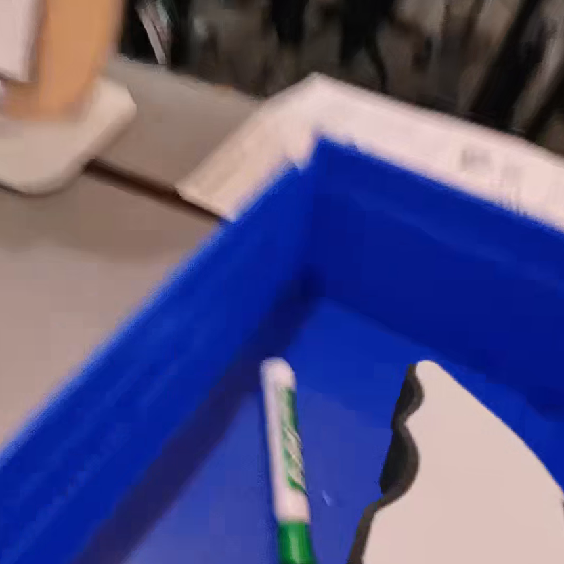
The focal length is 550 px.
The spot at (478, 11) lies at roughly 2678 mm from the camera.
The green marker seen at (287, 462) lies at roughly 277 mm from the camera.
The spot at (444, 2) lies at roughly 2747 mm from the camera.
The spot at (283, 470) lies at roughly 274 mm from the camera.
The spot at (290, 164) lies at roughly 316 mm from the camera.
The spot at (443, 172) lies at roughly 538 mm from the camera.
